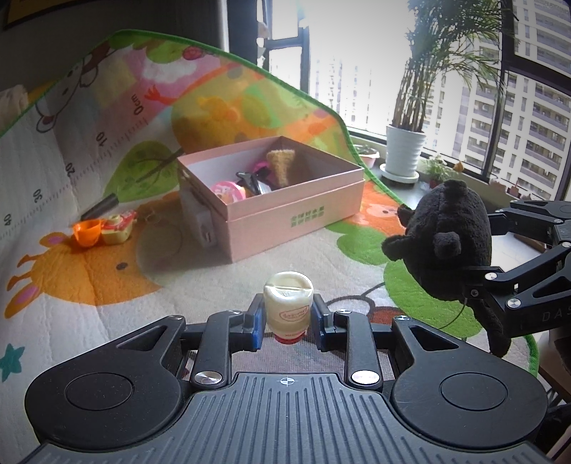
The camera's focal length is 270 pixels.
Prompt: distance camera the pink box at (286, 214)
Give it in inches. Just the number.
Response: 11.4

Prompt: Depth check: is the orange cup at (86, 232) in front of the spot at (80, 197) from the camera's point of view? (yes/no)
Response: Yes

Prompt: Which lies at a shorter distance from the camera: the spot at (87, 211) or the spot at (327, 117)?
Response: spot at (87, 211)

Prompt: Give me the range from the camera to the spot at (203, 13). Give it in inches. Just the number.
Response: 24.8

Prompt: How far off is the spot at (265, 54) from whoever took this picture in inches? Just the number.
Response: 112.5

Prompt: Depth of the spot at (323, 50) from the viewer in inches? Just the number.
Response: 92.4

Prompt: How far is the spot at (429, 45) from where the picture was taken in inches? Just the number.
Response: 53.0

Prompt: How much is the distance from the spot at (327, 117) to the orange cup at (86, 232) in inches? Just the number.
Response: 20.0

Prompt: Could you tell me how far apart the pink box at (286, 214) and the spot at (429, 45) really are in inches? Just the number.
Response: 78.4

